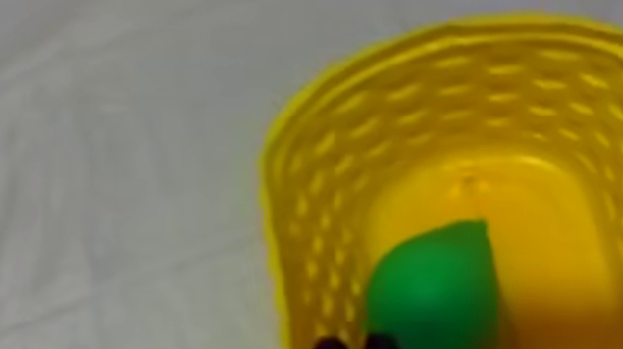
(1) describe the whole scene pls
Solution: A yellow basket with a textured, woven-look wall sits on a pale grey or white surface with faint creases. Inside it is a smooth green object with a rounded side and a pointed corner. The image is blurry, and two small dark tips show at the bottom edge, probably the gripper.
(2) How far into the scene is the spot at (89, 288), counting from the camera?
Solution: It's 378 millimeters away.
(3) Could you estimate how far the spot at (490, 90) is from the camera?
Solution: 307 millimeters from the camera.
(4) What is the distance between the spot at (89, 288) and the yellow basket near (303, 168), measured point to point?
Solution: Roughly 183 millimeters in a straight line.
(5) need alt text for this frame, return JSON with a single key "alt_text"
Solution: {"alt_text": "Blurry view of a yellow basket with a smooth green object inside, on a pale cloth-like surface"}
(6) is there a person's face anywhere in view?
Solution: No, no face in view.
(7) Find the depth of the yellow basket near (303, 168).
Solution: 287 millimeters from the camera.
